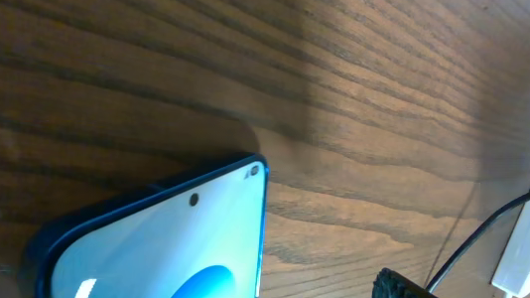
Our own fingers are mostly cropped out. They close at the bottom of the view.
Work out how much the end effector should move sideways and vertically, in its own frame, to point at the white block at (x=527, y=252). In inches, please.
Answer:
11.0 to the right, 5.3 down
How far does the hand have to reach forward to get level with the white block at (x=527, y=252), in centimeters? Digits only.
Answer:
17.5
